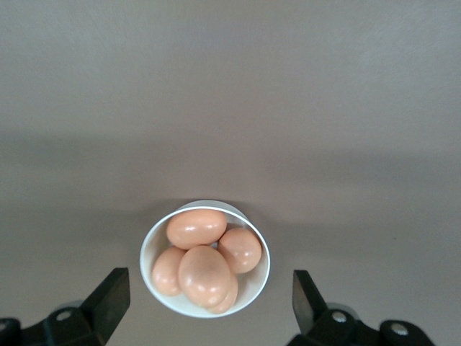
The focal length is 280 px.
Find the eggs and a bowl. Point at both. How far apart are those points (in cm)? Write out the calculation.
Eggs: pixel (203, 272), depth ≈ 23.1 cm
Bowl: pixel (256, 278), depth ≈ 27.7 cm
Offset across the image ≈ 5.2 cm
Depth offset = 27.7 - 23.1 = 4.6 cm
Total distance = √(offset across the image² + depth offset²) = √(5.2² + 4.6²) = 6.9 cm
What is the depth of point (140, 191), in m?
0.285
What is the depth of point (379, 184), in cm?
28.4
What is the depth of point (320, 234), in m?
0.300
